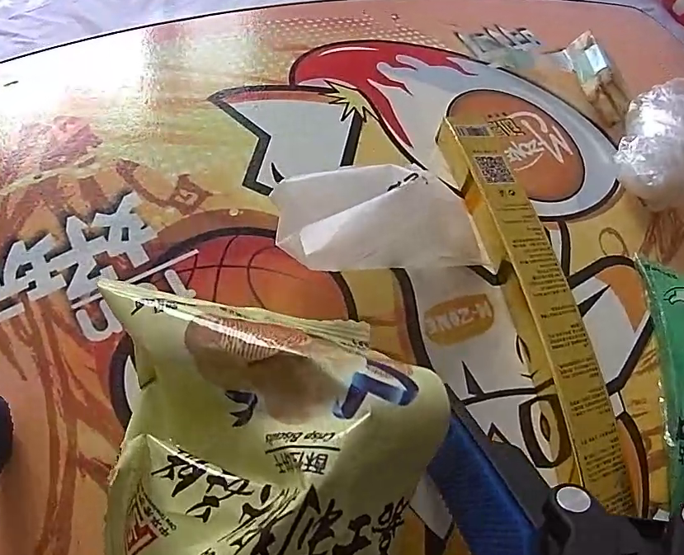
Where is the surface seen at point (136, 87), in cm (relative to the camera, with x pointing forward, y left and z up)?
(16.6, 7.3, 7.1)

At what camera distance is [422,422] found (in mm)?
79

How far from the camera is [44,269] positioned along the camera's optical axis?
0.122 meters

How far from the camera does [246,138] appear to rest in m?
0.161

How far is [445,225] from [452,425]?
56 millimetres

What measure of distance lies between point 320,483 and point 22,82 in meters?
0.183

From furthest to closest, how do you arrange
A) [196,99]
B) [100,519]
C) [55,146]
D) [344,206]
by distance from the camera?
[196,99]
[55,146]
[344,206]
[100,519]

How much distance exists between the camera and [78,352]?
0.113 metres

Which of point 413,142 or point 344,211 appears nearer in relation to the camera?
point 344,211

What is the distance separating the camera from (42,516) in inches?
3.57

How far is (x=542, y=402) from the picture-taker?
0.132m

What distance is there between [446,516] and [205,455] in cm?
6.6

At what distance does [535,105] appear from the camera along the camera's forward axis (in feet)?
0.677

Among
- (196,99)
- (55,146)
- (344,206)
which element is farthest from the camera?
(196,99)

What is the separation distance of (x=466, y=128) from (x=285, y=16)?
0.337ft

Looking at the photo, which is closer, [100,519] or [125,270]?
[100,519]

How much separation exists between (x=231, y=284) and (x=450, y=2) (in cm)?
21.1

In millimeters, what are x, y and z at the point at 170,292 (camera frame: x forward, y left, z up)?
(127, 45, -4)

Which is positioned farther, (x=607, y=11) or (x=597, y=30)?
(x=607, y=11)

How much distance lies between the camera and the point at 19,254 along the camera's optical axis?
0.400 ft

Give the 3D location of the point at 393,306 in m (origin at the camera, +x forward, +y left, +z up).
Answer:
(0.139, -0.014, -0.008)

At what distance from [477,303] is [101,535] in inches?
4.55

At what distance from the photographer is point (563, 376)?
0.124 meters
